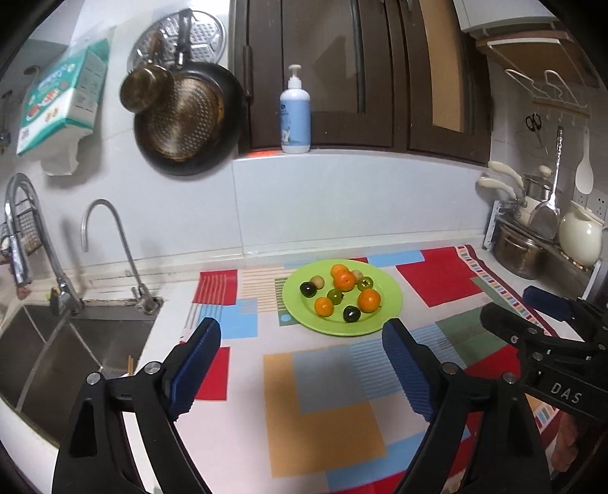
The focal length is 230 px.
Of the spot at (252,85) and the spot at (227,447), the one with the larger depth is the spot at (252,85).
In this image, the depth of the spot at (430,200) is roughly 0.487 m.
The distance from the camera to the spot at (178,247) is 0.453 m.
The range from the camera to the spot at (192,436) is 0.189 m.
